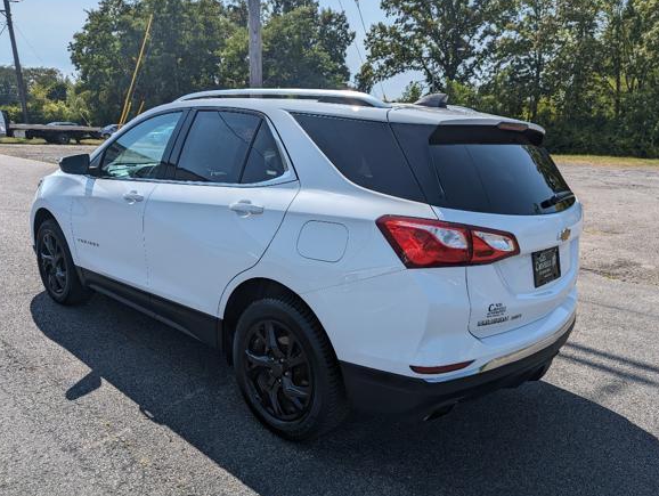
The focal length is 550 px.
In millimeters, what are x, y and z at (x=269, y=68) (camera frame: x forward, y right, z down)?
(47747, -5170, -15473)

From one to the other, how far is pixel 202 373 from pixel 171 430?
28.2 inches

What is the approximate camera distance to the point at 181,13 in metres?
42.7

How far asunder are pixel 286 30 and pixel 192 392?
47852mm

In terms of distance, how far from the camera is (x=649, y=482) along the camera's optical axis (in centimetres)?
263

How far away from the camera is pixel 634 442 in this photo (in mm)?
2968

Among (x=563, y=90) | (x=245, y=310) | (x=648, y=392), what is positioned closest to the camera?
(x=245, y=310)

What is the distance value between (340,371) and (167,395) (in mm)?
1309

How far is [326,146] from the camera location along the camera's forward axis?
9.04ft

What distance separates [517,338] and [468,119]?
106cm

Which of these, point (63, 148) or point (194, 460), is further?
point (63, 148)

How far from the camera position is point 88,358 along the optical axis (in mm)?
3792

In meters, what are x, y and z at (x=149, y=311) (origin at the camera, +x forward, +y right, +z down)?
(3.70, -1.21, 0.43)

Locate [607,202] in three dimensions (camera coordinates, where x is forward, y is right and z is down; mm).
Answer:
(12509, 6361, -1043)

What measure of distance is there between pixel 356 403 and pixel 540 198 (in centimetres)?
140

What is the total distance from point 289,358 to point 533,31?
1519 inches

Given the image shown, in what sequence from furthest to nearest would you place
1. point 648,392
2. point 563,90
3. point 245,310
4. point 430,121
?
point 563,90 → point 648,392 → point 245,310 → point 430,121

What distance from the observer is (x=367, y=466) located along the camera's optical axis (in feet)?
8.89

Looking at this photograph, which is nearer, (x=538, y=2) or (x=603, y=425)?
(x=603, y=425)

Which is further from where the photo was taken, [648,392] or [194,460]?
[648,392]

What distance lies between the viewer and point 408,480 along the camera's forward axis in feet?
8.54

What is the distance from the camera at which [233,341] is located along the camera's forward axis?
3159 millimetres

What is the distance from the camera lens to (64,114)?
50.1 meters
